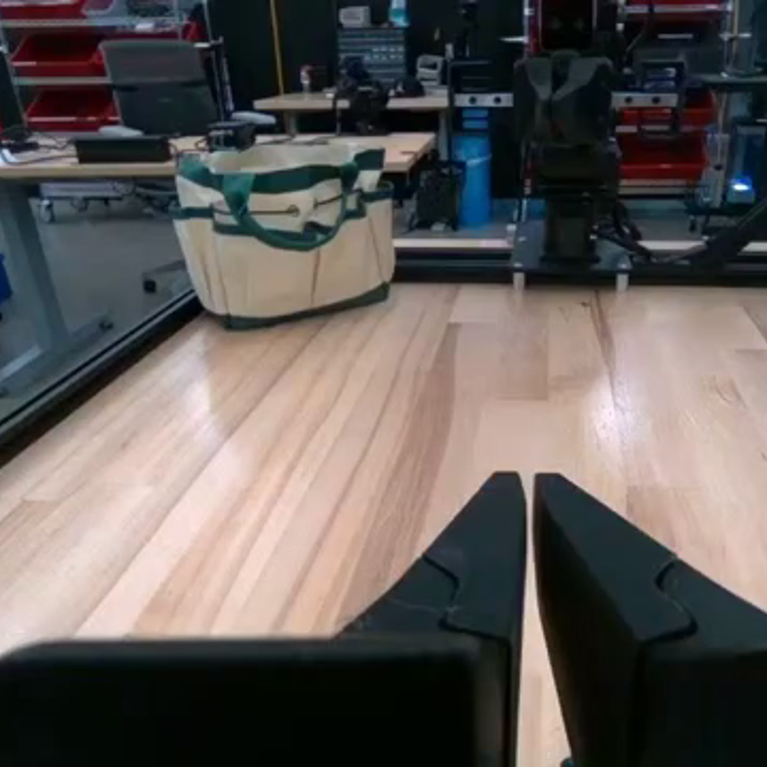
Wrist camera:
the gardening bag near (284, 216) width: 19cm
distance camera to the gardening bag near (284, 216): 58cm
